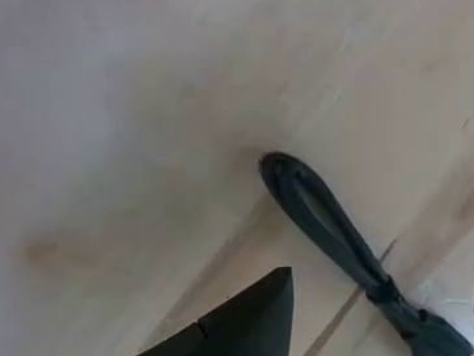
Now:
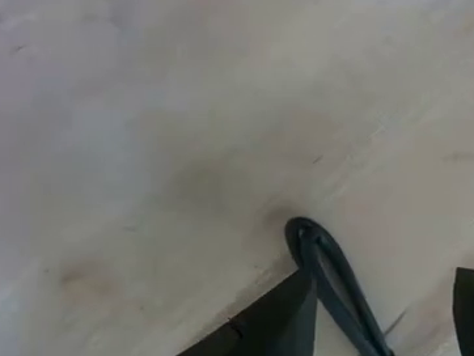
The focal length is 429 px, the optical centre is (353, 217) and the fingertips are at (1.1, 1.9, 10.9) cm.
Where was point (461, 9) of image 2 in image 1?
out of view
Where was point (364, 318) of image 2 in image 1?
[357, 248]
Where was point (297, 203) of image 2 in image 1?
[270, 135]
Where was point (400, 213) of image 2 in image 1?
[379, 134]
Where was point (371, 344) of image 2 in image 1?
[367, 273]
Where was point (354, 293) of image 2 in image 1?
[343, 225]
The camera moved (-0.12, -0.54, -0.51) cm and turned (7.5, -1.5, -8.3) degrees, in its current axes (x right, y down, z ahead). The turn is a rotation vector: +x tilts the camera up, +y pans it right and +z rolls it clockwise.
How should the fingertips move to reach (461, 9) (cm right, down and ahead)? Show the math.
In image 1: out of view, so can't triangulate
Depth by eye: about 13.5 cm
Right of the camera = (x - centre x) * depth / focal length = (461 - 353) * 13.5 / 429 = 3.4 cm
Down from the camera = (y - centre y) * depth / focal length = (9 - 217) * 13.5 / 429 = -6.5 cm
Offset = (right, down, depth) - fingertips = (3.4, -6.5, 13.5) - (1.1, 1.9, 10.9) = (2.3, -8.4, 2.6) cm
Between the fingers? no
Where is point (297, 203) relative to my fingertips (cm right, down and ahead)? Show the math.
In image 1: (270, 135)
Lens distortion: small
Without the rotation = (270, 135) rotated by (-7.5, 1.5, 8.3) degrees = (291, 182)
Disparity in y = 182 - 203 = -21 px
Pixels from centre = 182 - 217 = -35 px
Depth = (focal length * move down - pixels from centre * move ahead) / disparity = (429 * (-0.54) - (-35) * (-0.51)) / (-21) = (-231.66 - 17.85) / (-21) = -249.51 / (-21) = 11.9 cm
Right of the camera = (x - centre x) * depth / focal length = (297 - 353) * 11.9 / 429 = -1.6 cm
Down from the camera = (y - centre y) * depth / focal length = (203 - 217) * 11.9 / 429 = -0.4 cm
Offset = (right, down, depth) - fingertips = (-1.6, -0.4, 11.9) - (1.1, 1.9, 10.9) = (-2.7, -2.3, 1.0) cm
Between the fingers? no
